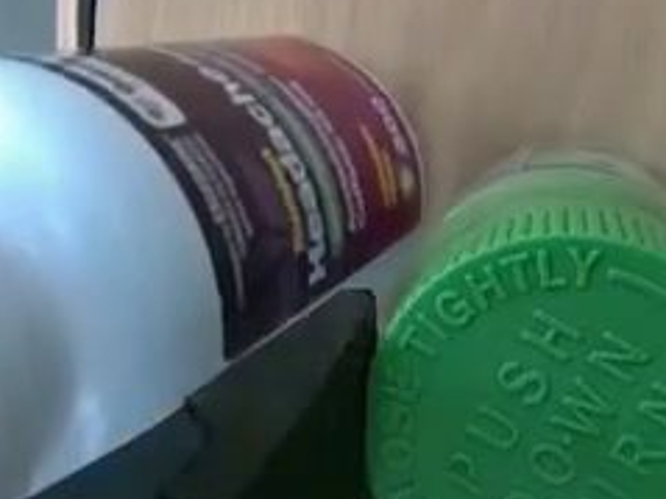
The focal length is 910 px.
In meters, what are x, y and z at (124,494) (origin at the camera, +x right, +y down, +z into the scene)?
(-0.013, 0.016, 0.065)

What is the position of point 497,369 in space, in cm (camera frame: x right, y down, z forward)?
(1.6, 1.2, 8.9)

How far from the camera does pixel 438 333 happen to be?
89 millimetres

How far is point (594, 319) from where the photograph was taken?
8.5 cm

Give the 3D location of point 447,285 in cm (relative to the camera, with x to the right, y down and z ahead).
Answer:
(1.1, 0.4, 8.8)

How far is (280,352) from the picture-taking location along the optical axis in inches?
3.49

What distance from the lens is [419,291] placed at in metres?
0.09

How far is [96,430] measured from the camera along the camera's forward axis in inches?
3.85

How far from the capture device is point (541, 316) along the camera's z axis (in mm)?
86

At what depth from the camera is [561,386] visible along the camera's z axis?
88mm

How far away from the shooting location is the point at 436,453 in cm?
9.3

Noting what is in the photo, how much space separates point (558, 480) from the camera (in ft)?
0.30
